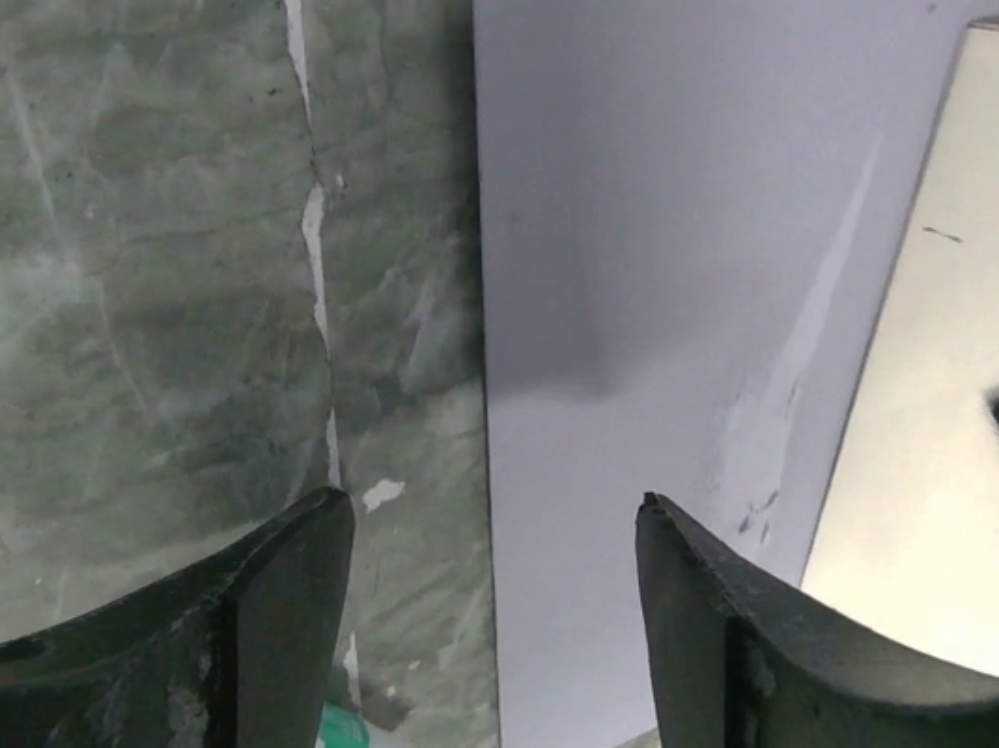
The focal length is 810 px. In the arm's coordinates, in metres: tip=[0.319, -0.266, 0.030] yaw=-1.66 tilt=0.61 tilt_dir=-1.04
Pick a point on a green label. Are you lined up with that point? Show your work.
Green label: at (342, 732)
Going straight down, the gripper lands at: (449, 453)
Gap right in the image ≈ -0.033 m
Gap up in the image ≈ -0.057 m
Image right, in the arm's axes = (cos(yaw), sin(yaw)) = (cos(-1.66), sin(-1.66)) = (-0.089, -0.996)
Image up, in the arm's axes = (-sin(yaw), cos(yaw)) = (0.996, -0.089)
Move = gap right · image right + gap up · image up = -0.033 · (-0.089, -0.996) + (-0.057) · (0.996, -0.089) = (-0.054, 0.038) m
New position = tip + move = (0.319, -0.266) + (-0.054, 0.038) = (0.265, -0.228) m
Length of the move = √((-0.054)² + 0.038²) = 0.066 m
Lined up (within 0.02 m)? 0.066 ≥ 0.02, so no
